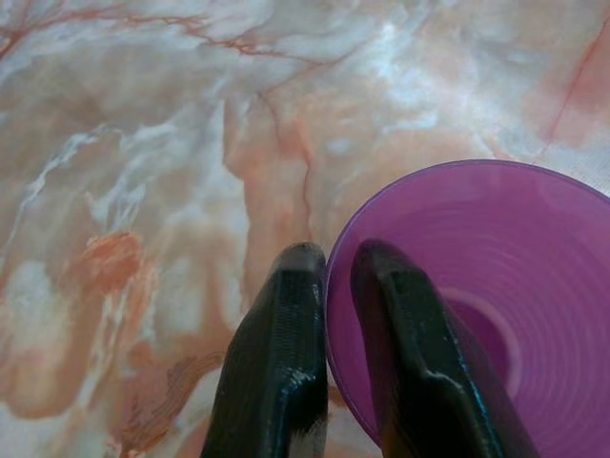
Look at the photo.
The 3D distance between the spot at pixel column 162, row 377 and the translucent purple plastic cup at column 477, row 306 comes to 5.4 inches.
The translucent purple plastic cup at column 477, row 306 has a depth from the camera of 5.6 inches.
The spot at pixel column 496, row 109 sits 7.7 inches from the camera.
